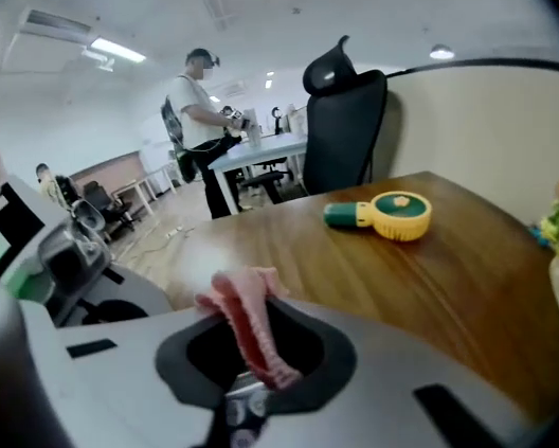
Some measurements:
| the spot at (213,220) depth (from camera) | 34.4 cm. |
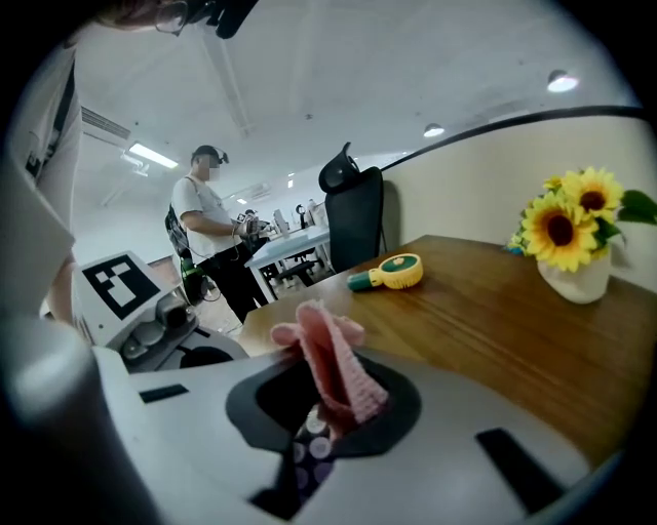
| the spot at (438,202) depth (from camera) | 39.5 cm. |
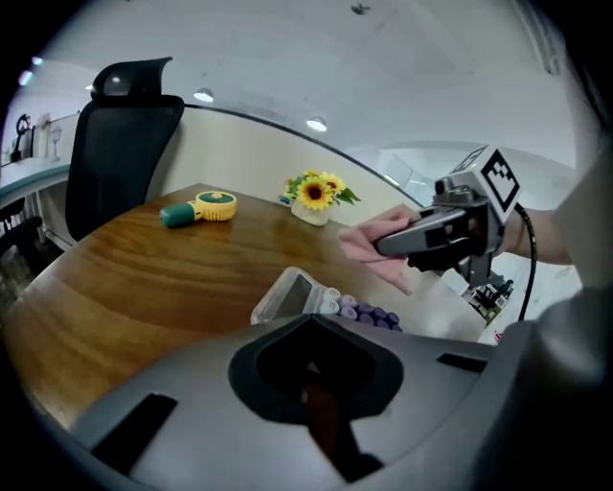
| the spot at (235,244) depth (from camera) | 21.9 cm. |
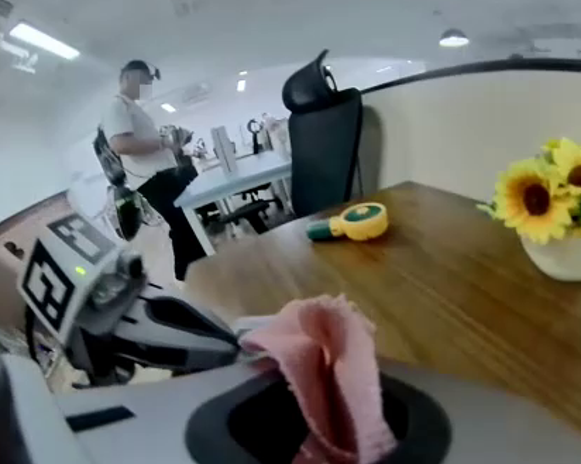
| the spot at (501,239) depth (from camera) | 23.5 cm. |
